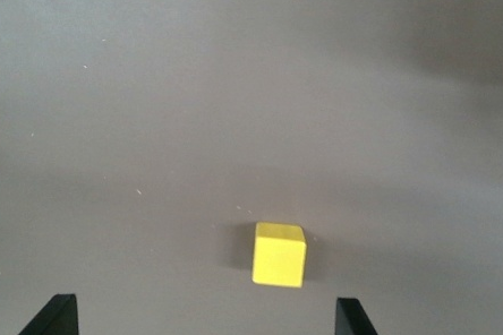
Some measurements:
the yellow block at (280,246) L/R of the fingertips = right
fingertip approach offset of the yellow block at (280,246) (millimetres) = 265
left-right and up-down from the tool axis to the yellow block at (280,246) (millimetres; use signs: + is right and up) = 54, -68
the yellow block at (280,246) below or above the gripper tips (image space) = above
